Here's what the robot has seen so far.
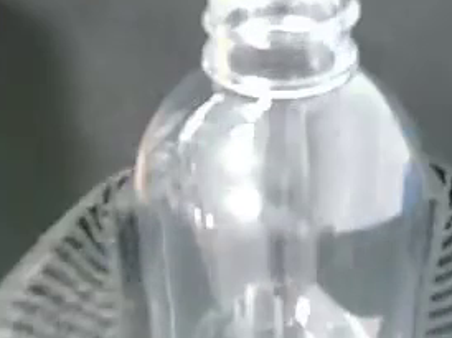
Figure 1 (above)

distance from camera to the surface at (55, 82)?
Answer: The range from the camera to the surface at (55, 82) is 29.4 cm.
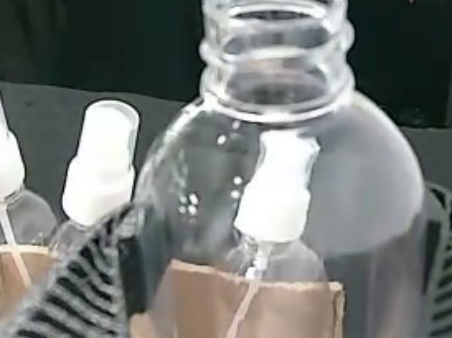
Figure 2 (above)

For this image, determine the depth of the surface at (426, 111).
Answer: The estimated depth of the surface at (426, 111) from the camera is 180.7 cm.
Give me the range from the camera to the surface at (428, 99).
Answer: The camera is separated from the surface at (428, 99) by 180.5 cm.
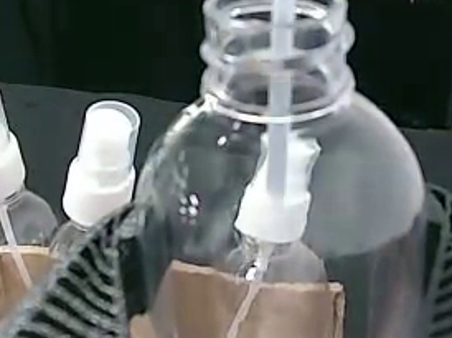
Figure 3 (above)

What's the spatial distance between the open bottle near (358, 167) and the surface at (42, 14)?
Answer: The open bottle near (358, 167) and the surface at (42, 14) are 58.5 cm apart.
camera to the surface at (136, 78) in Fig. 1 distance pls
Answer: From the lens, the surface at (136, 78) in Fig. 1 is about 29.2 cm away.
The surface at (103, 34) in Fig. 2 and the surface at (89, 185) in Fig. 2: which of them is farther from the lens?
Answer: Seen from the camera, of the surface at (103, 34) in Fig. 2 and the surface at (89, 185) in Fig. 2 the further one is the surface at (103, 34) in Fig. 2.
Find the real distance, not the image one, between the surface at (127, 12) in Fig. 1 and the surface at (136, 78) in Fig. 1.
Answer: The distance from the surface at (127, 12) in Fig. 1 to the surface at (136, 78) in Fig. 1 is 3.0 cm.
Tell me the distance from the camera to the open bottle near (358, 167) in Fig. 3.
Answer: The distance from the camera to the open bottle near (358, 167) in Fig. 3 comes out to 10.8 cm.
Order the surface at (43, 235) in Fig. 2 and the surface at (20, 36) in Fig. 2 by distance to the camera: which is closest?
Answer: The nearer to the camera, of the surface at (43, 235) in Fig. 2 and the surface at (20, 36) in Fig. 2, is the surface at (43, 235) in Fig. 2.
